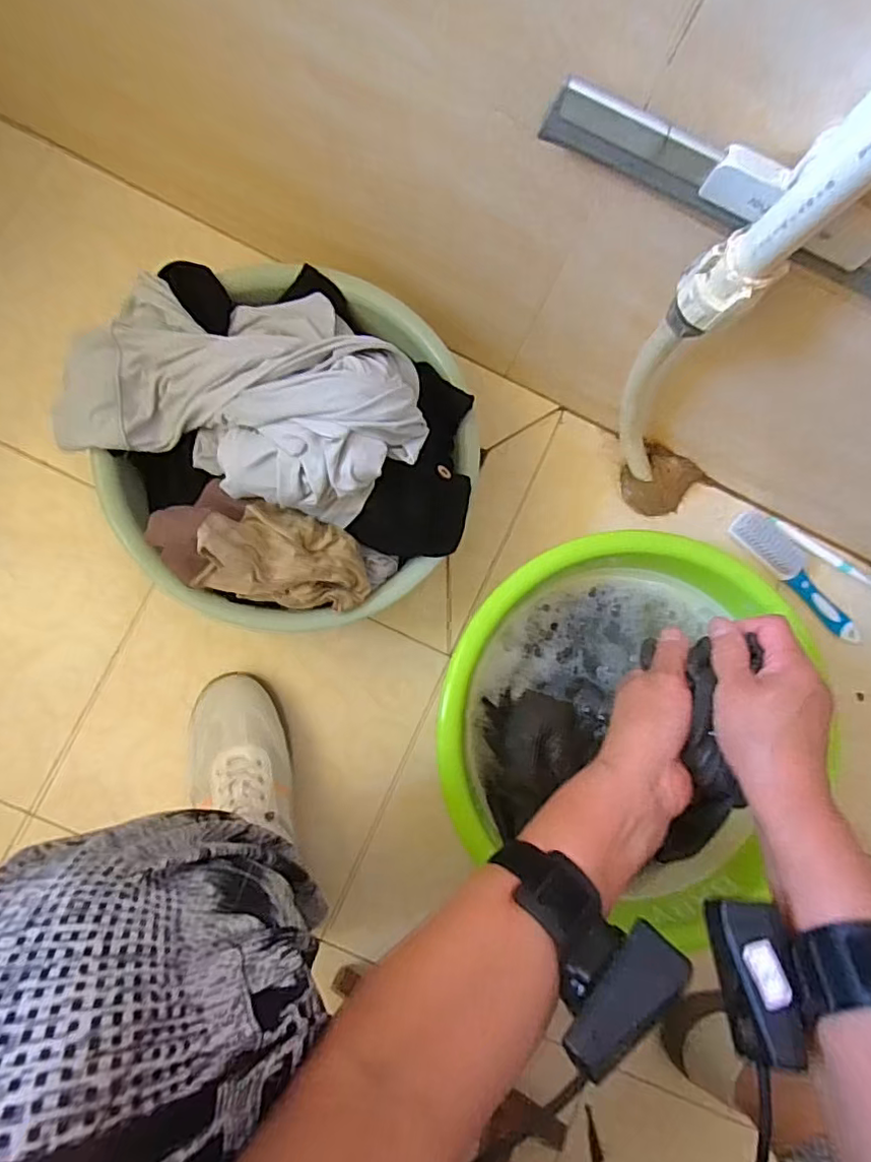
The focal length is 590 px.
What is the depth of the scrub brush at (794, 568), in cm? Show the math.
Edges: (735, 517), (858, 636)
Actual span parallel to the image plane: about 18.9 cm
Span in the image = sqrt((858 - 735)^2 + (636 - 517)^2) = 171 px
Distance from the camera = focal length * actual span / span in the image = 590 * 18.9 / 171 = 65.2 cm
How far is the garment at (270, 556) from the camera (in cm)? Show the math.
Edges: (197, 538), (370, 581)
Actual span parallel to the image plane: about 13.7 cm
Span in the image = sqrt((370 - 197)^2 + (581 - 538)^2) = 178 px
Distance from the camera = focal length * actual span / span in the image = 590 * 13.7 / 178 = 45.4 cm
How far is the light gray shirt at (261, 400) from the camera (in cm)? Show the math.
Edges: (80, 339), (427, 436)
Actual span parallel to the image plane: about 27.3 cm
Span in the image = sqrt((427 - 80)^2 + (436 - 339)^2) = 360 px
Distance from the camera = focal length * actual span / span in the image = 590 * 27.3 / 360 = 44.7 cm
